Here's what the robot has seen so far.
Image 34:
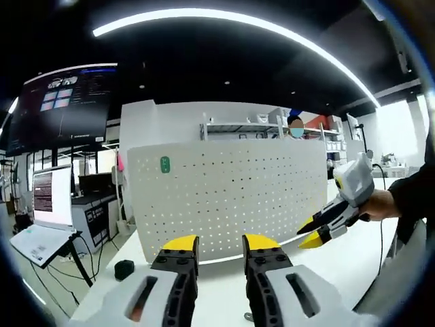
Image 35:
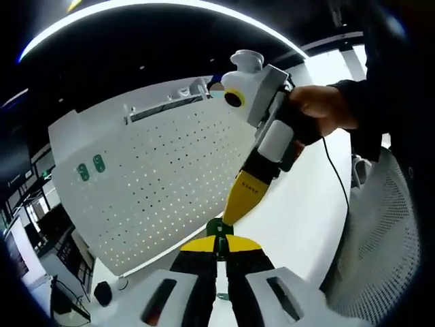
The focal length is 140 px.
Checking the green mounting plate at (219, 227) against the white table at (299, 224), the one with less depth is the green mounting plate.
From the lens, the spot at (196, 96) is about 2.6 m away.
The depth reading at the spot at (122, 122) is 2.3 m.
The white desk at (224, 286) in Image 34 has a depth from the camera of 0.3 m.
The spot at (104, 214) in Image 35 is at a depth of 0.3 m.
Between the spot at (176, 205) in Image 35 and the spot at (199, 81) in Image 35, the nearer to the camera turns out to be the spot at (176, 205) in Image 35.
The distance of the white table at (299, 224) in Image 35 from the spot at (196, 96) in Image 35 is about 2.8 m.
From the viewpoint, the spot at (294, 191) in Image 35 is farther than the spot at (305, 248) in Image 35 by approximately 0.2 m.
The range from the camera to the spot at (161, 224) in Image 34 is 0.4 m.
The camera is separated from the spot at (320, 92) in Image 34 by 2.6 m.
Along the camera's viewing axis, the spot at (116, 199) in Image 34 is 2.1 m out.
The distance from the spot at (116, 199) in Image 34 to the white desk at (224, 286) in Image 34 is 2.6 m.
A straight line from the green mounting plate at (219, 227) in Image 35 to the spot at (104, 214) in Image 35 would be 0.3 m long.
